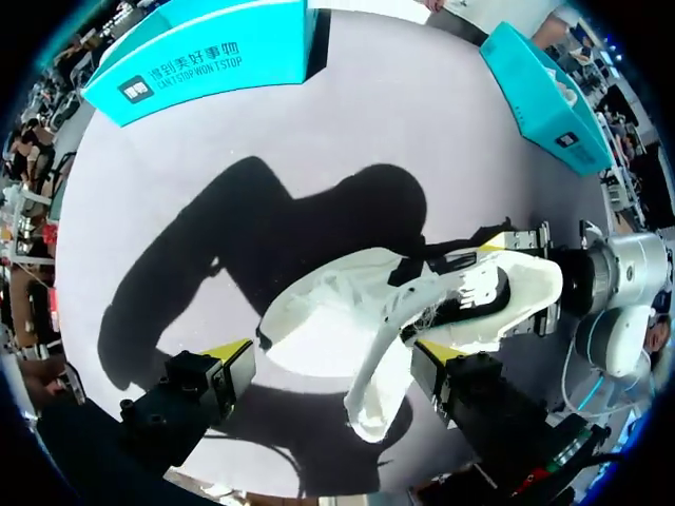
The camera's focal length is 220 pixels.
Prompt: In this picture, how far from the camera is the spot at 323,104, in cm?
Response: 23.8 cm

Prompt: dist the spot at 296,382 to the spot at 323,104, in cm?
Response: 33.8 cm

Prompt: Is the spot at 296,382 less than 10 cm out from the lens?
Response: no

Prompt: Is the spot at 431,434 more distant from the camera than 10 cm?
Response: yes

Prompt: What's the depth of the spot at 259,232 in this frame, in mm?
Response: 225 mm

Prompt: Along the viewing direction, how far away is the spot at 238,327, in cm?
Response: 21.8 cm

